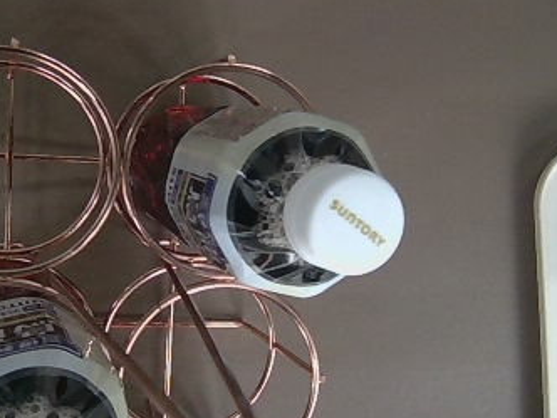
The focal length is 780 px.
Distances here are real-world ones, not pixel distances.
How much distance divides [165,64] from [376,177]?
0.732ft

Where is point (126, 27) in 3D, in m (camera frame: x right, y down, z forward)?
(-0.081, -0.097, 0.414)

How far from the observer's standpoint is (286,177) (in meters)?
0.25

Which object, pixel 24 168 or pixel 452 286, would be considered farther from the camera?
pixel 452 286

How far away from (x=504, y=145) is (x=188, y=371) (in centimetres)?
22.1

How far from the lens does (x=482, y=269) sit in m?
0.47

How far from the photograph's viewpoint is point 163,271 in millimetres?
423

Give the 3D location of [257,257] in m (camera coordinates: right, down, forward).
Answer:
(-0.007, 0.016, 0.257)

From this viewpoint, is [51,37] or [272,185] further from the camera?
[51,37]

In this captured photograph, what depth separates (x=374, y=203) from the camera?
225 mm

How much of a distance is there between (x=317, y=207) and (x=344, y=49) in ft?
0.78

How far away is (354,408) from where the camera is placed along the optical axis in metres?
0.45

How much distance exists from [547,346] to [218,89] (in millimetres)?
242

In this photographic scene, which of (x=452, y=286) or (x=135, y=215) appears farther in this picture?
(x=452, y=286)

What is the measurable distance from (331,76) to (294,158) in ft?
0.65

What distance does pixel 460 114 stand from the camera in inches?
17.95

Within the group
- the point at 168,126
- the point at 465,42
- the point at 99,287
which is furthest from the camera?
the point at 465,42

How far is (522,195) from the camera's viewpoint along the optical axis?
18.36 inches

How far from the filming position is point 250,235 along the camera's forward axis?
0.26m

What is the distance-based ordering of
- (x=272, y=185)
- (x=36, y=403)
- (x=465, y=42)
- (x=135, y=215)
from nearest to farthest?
(x=36, y=403) → (x=272, y=185) → (x=135, y=215) → (x=465, y=42)

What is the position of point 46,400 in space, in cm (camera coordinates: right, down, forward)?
(-7.1, 5.9, 23.2)

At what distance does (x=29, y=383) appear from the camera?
236mm

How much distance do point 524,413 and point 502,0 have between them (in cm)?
24.0
